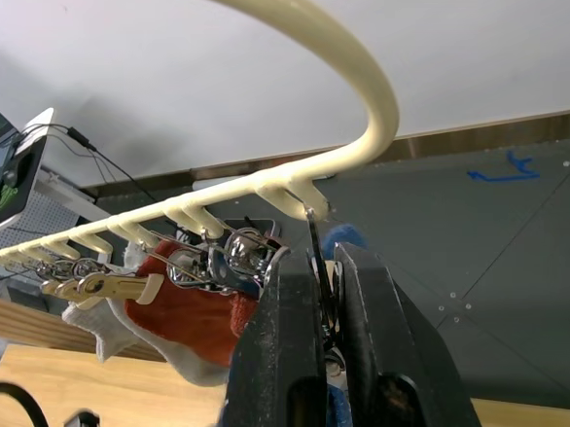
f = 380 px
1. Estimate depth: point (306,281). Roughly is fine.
about 76mm
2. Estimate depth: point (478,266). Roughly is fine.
about 911mm
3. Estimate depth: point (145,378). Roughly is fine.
about 417mm
